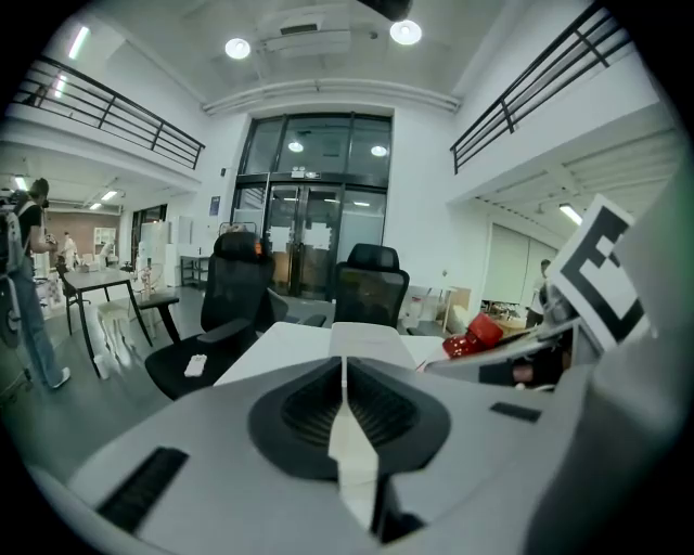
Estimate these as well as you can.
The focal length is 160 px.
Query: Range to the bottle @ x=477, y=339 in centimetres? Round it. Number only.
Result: 12
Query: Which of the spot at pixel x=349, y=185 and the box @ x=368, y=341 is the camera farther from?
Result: spot at pixel x=349, y=185
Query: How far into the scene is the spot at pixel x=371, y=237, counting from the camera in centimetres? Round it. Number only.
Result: 334
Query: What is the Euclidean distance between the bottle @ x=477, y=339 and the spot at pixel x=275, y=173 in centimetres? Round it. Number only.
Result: 406
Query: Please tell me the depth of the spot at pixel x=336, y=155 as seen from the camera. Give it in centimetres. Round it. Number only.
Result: 311
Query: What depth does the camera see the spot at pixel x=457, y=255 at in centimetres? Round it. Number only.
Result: 298
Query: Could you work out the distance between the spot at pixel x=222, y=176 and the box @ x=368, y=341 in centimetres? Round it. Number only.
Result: 437
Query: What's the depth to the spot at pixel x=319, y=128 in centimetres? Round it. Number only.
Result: 303
